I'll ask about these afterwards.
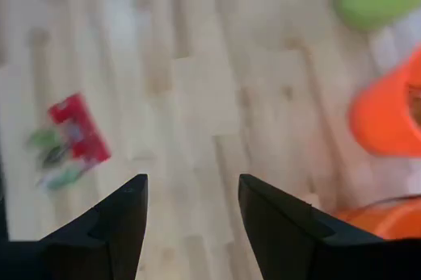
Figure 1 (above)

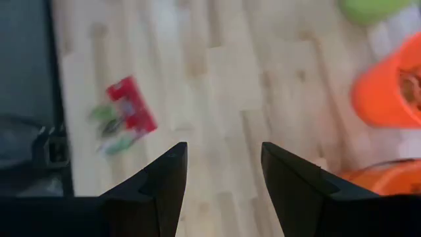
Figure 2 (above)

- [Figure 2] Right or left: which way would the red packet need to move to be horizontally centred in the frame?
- Right.
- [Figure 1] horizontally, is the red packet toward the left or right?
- Left.
